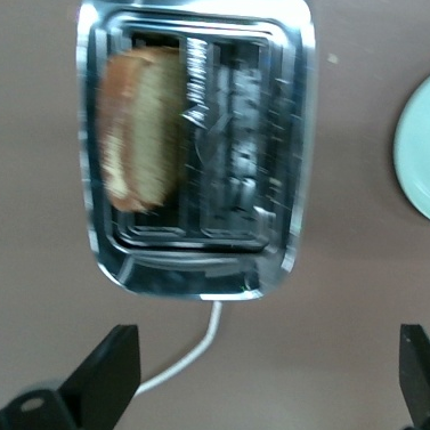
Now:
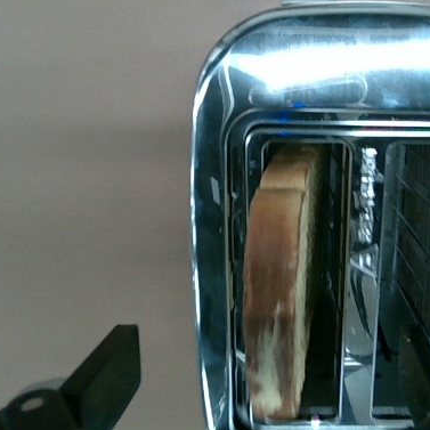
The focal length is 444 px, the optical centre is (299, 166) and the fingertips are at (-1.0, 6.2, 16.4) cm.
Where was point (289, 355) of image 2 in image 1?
[128, 153]
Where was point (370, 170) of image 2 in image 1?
[195, 53]
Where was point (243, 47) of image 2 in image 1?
out of view
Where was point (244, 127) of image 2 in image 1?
[117, 20]
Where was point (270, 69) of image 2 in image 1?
out of view
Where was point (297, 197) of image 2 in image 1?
[139, 61]
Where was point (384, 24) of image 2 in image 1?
out of view
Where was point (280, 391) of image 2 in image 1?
[124, 179]
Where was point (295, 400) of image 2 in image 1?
[138, 192]
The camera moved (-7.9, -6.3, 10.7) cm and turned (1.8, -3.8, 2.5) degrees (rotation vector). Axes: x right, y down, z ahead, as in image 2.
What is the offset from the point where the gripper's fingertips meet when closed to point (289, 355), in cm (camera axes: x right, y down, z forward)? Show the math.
Match in image 1: (128, 153)
Lens distortion: small
Without the rotation = (128, 153) rotated by (-1.8, 3.8, -2.5) degrees = (161, 174)
Shift in y = 174 − 355 = -181 px
Pixels from centre = 174 − 166 = 8 px
Depth = (focal length × move down − pixels from centre × move ahead) / shift = (444 × (-6.3) − 8 × 10.7) / (-181) = (-2797.2 − 85.6) / (-181) = -2882.8 / (-181) = 15.9 cm
Right of the camera = (x − centre x) × depth / focal length = (289 − 299) × 15.9 / 444 = -0.4 cm
Down from the camera = (y − centre y) × depth / focal length = (355 − 166) × 15.9 / 444 = 6.8 cm
From the fingertips = (right, down, depth) − fingertips = (-0.4, 6.8, 15.9) − (-1.0, 6.2, 16.4) = (0.6, 0.6, -0.5) cm
Between the fingers? yes
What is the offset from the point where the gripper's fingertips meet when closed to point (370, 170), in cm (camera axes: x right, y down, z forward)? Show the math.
Match in image 1: (195, 53)
Lens distortion: small
Without the rotation = (195, 53) rotated by (-1.8, 3.8, -2.5) degrees = (222, 73)
Shift in x = 222 − 370 = -148 px
Pixels from centre = 222 − 299 = -77 px
Depth = (focal length × move right − pixels from centre × move ahead) / shift = (444 × (-7.9) − (-77) × 10.7) / (-148) = (-3507.6 − (-823.9)) / (-148) = -2683.7 / (-148) = 18.1 cm
Right of the camera = (x − centre x) × depth / focal length = (370 − 299) × 18.1 / 444 = 2.9 cm
Down from the camera = (y − centre y) × depth / focal length = (170 − 166) × 18.1 / 444 = 0.2 cm
From the fingertips = (right, down, depth) − fingertips = (2.9, 0.2, 18.1) − (-1.0, 6.2, 16.4) = (3.9, -6.0, 1.7) cm
Between the fingers? no
